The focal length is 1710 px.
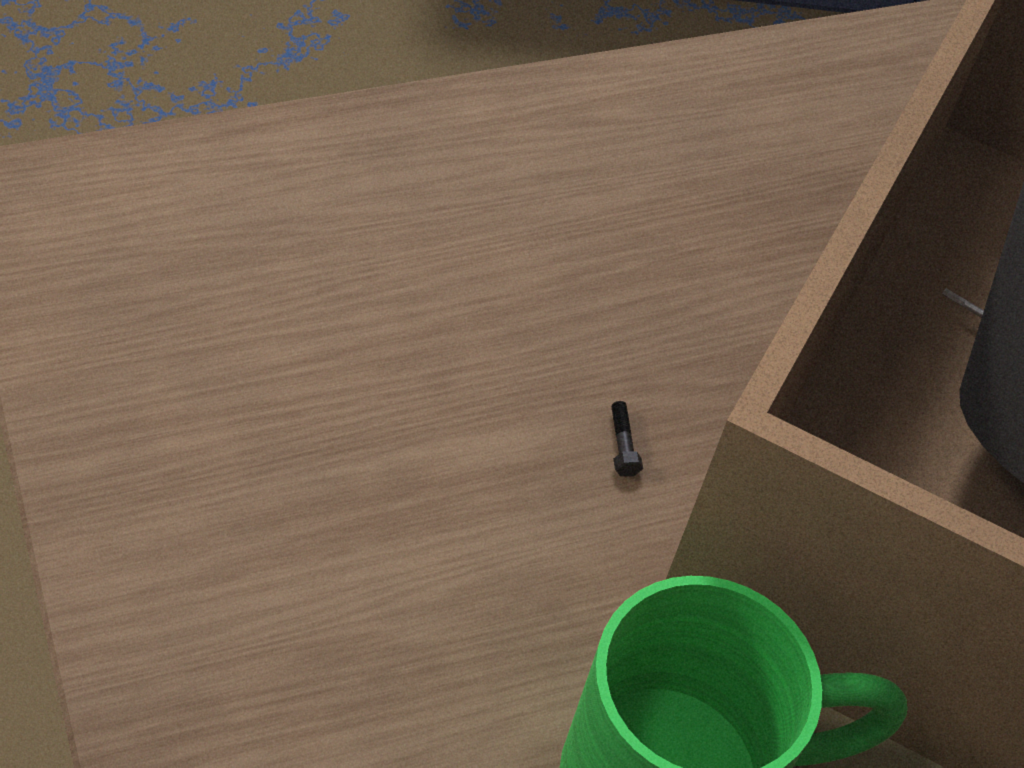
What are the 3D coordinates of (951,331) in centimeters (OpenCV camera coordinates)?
(17.7, -2.1, 69.0)

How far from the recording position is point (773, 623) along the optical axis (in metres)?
0.52

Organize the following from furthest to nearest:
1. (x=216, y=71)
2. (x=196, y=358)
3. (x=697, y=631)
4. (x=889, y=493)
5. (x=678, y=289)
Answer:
1. (x=216, y=71)
2. (x=678, y=289)
3. (x=196, y=358)
4. (x=697, y=631)
5. (x=889, y=493)

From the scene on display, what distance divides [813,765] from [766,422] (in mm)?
138

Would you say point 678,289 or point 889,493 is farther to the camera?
point 678,289

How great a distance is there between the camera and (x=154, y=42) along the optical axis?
2.00 meters

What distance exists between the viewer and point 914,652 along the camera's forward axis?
54.0 centimetres

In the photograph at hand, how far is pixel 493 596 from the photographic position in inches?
23.51

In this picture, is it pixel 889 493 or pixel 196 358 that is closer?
pixel 889 493

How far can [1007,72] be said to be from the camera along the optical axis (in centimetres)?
72.5

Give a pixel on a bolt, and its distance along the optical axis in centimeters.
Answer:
[626,451], 62.9 centimeters

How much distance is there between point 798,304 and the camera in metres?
0.53

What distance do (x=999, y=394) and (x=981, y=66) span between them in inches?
8.43

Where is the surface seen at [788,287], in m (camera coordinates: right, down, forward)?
(0.113, -0.039, 0.698)

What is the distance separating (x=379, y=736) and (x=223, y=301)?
0.623 ft

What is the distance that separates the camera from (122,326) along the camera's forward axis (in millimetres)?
647

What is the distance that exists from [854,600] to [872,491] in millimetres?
55

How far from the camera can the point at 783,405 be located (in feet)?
1.90
